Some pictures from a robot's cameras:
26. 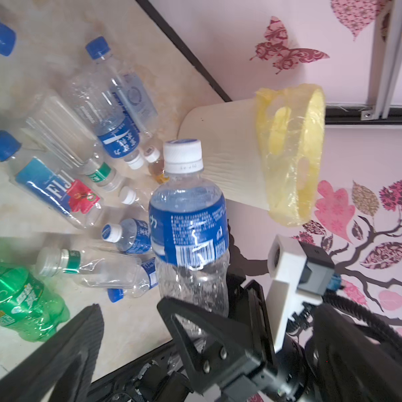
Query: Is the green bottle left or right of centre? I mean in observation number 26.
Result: left
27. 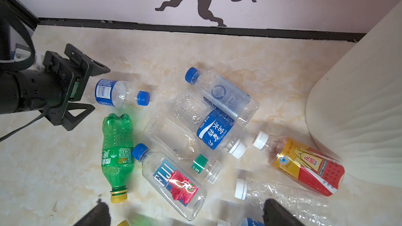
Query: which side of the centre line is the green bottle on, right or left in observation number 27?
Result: left
